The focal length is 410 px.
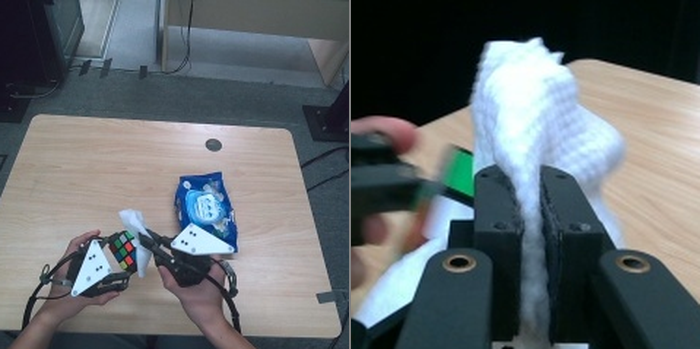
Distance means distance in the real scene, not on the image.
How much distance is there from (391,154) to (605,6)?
1.415 metres

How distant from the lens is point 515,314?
0.081 metres

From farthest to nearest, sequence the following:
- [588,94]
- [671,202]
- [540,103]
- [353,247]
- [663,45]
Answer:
[663,45] → [588,94] → [671,202] → [353,247] → [540,103]

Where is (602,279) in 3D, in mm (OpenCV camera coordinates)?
(13, 18, 70)

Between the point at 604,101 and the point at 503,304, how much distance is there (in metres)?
0.478

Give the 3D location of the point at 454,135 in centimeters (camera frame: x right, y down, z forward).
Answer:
(-8.7, -4.7, 48.8)

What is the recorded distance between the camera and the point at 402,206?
0.523 feet

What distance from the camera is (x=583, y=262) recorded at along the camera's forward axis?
0.079 metres

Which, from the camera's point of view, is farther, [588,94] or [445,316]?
[588,94]

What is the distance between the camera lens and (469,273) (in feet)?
0.217

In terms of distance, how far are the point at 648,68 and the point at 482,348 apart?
1496mm

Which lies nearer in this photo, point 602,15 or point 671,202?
point 671,202

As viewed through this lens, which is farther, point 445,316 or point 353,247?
point 353,247

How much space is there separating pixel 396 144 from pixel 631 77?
486mm

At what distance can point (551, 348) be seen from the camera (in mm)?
93

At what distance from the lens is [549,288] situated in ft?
0.285

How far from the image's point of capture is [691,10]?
1.308m

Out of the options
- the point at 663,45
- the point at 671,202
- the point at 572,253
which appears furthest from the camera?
the point at 663,45

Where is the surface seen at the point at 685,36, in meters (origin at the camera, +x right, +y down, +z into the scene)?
(0.514, -0.446, 1.357)

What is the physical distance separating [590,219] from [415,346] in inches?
1.71

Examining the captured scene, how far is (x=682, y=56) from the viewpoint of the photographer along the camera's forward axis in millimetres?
1398

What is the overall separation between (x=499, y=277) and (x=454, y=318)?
22 mm

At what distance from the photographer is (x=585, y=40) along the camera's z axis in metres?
1.520
